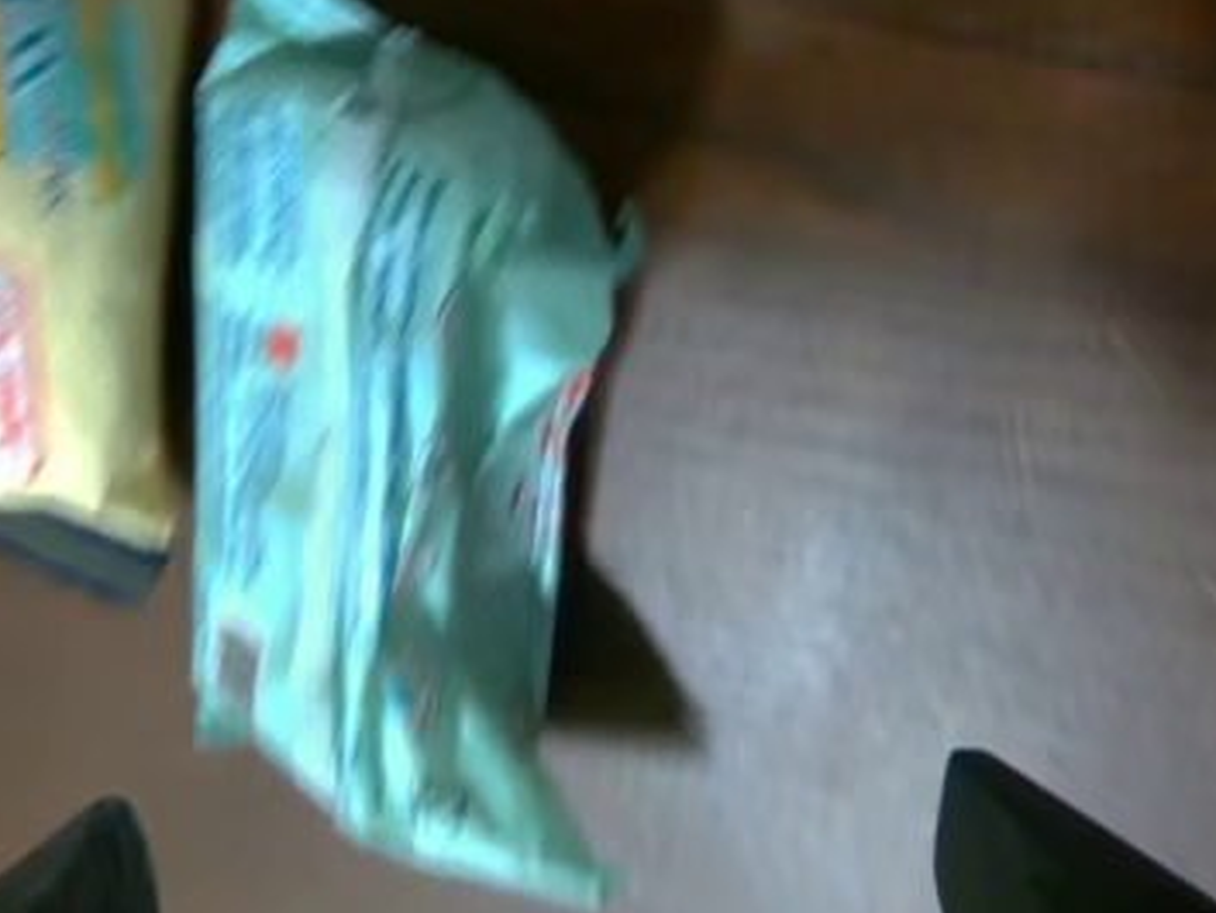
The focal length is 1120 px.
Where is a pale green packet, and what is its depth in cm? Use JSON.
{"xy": [411, 267], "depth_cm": 12.7}
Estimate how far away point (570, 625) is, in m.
0.169
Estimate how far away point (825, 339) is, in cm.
13.7
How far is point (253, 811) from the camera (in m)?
0.220
